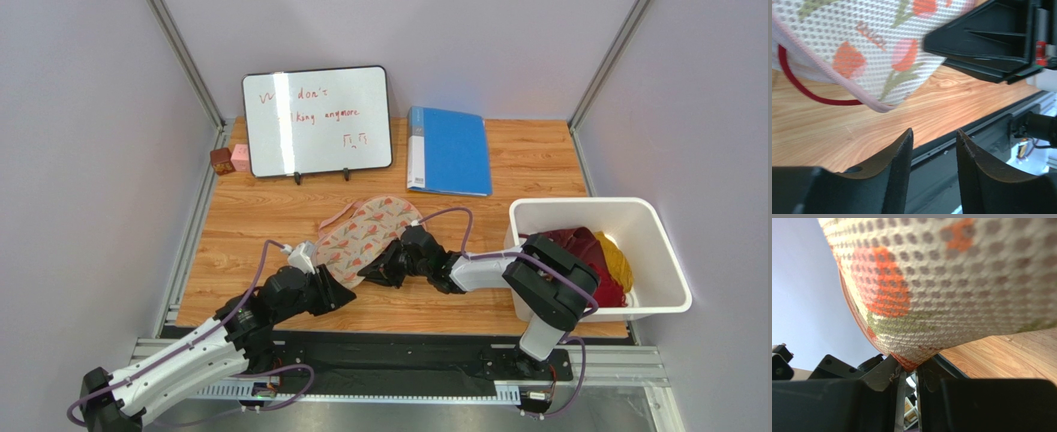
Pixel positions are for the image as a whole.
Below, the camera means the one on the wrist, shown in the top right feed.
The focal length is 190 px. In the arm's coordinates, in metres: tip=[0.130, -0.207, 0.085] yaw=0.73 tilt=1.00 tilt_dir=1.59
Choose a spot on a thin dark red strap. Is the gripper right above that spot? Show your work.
Thin dark red strap: at (798, 84)
Going straight down, the gripper lands at: (880, 116)
Error right in the image ≈ -0.072 m
Error up in the image ≈ 0.036 m
Image right, in the arm's axes = (cos(yaw), sin(yaw)) = (cos(0.73), sin(0.73)) = (0.745, 0.667)
Image up, in the arm's axes = (-sin(yaw), cos(yaw)) = (-0.667, 0.745)
Move = error right × image right + error up × image up = -0.072 × (0.745, 0.667) + 0.036 × (-0.667, 0.745) = (-0.078, -0.021) m
New position = tip + move = (0.130, -0.207) + (-0.078, -0.021) = (0.052, -0.228) m
Length of the move = √((-0.078)² + (-0.021)²) = 0.081 m
Lined up (within 0.02 m)? 0.081 ≥ 0.02, so no
